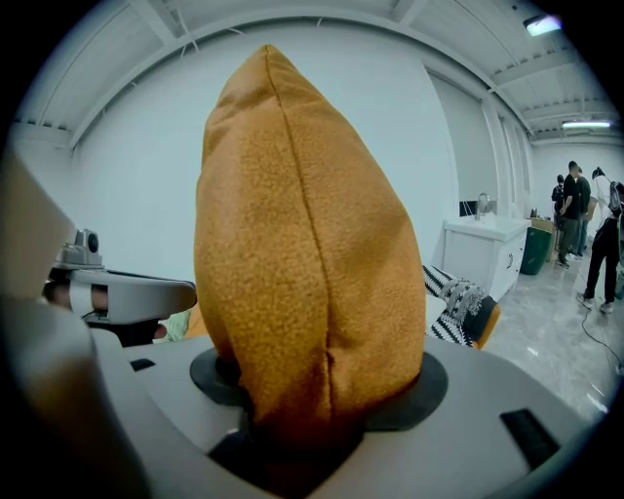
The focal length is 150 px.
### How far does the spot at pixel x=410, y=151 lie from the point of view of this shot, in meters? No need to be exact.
0.81 m

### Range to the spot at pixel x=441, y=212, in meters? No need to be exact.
0.95 m

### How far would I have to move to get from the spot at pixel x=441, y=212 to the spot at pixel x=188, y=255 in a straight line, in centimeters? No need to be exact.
189 cm

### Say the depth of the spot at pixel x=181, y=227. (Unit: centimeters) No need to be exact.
76 cm

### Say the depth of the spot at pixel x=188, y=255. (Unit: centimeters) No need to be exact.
81 cm

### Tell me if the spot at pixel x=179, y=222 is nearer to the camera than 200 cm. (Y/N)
Y

